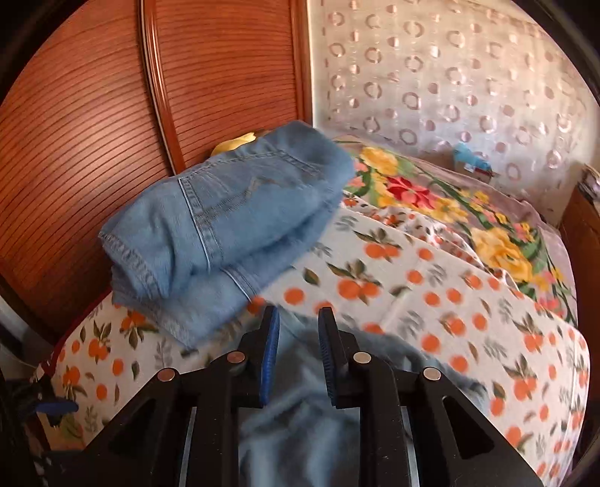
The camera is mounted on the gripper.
At what distance from the camera does pixel (220, 83) appear? [meters]
Answer:
approximately 0.604 metres
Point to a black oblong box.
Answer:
no black oblong box in this image
Where in the image do you see any pants, and how far from the camera (in meters)?
Answer:
(300, 412), 0.138 metres
Check whether the distance from the camera to pixel (222, 380) exceeds 0.03 metres. Reply YES or NO.
Answer:
YES
How far is the floral blanket at (450, 202) from me, looking through this camera? [meters]
Answer:
approximately 0.773 metres
